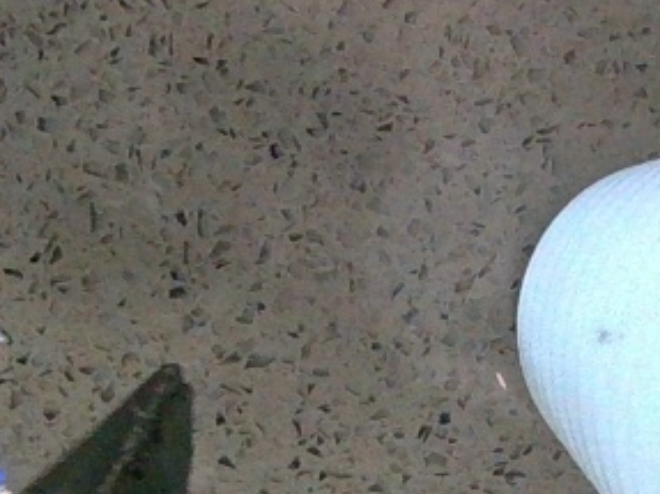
Which is the closer of the two, the spot at pixel (171, 398) or the spot at pixel (281, 320)?
A. the spot at pixel (281, 320)
B. the spot at pixel (171, 398)
Answer: B
Okay, how far behind the spot at pixel (81, 492) does the spot at pixel (557, 65) sit?
A. 157 mm
B. 81 mm
C. 304 mm
Answer: B
I want to know how far the spot at pixel (307, 8) is from the camera.
A. 93 mm
B. 34 mm
C. 152 mm
D. 56 mm
Answer: C
